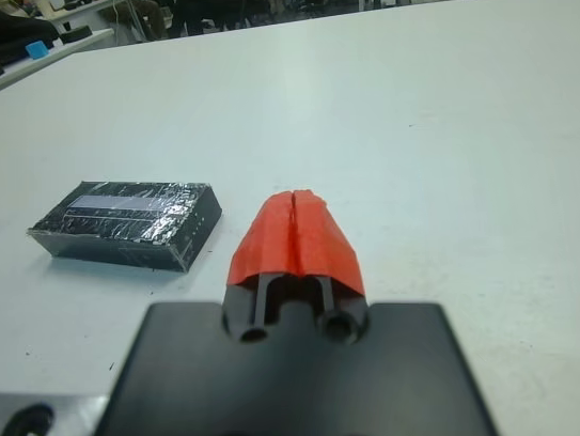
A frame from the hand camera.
- closest between the spot at pixel column 568, row 410 and the spot at pixel column 306, row 58: The spot at pixel column 568, row 410
- closer: the spot at pixel column 150, row 16 or the spot at pixel column 516, row 294: The spot at pixel column 516, row 294
- camera range to the spot at pixel column 452, row 149: 23cm
